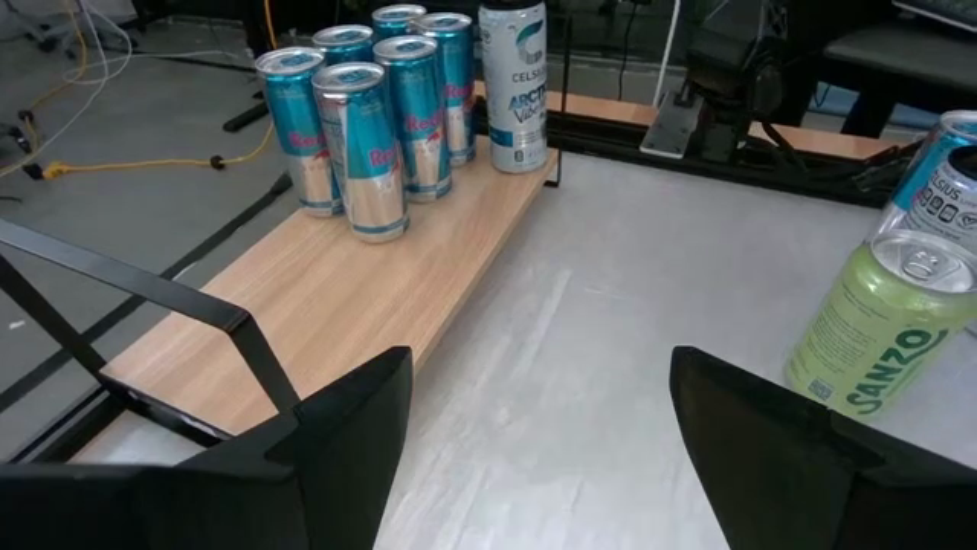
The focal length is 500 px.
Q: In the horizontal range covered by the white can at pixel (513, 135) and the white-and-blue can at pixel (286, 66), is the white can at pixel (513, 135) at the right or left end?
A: right
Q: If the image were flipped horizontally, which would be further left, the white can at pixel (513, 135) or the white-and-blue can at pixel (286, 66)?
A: the white can
